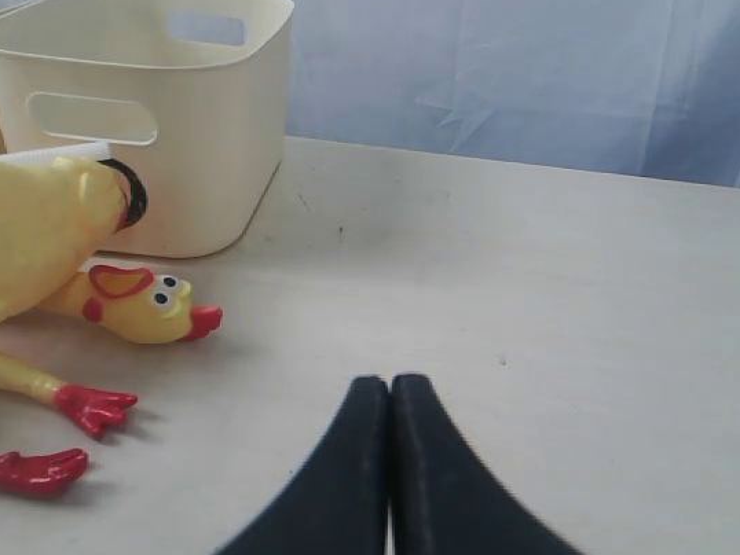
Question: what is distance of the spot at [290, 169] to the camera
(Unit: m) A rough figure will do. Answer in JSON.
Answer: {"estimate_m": 0.63}

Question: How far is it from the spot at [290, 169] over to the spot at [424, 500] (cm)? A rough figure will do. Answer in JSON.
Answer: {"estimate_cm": 57}

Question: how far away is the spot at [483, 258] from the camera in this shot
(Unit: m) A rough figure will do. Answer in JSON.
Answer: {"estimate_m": 0.52}

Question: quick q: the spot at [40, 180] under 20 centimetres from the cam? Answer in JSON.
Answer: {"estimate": false}

